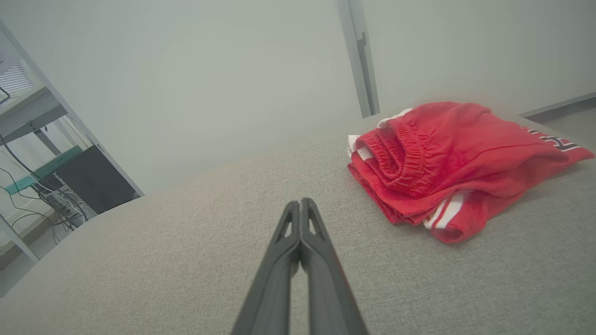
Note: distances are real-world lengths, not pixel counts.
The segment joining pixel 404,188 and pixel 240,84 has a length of 696 mm.
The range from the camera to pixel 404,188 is 235 mm.
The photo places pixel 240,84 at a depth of 762 mm.
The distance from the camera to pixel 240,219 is 355 mm.
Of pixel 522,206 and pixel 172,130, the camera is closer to pixel 522,206.
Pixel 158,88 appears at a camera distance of 755 mm.
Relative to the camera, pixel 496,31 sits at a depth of 689 mm.
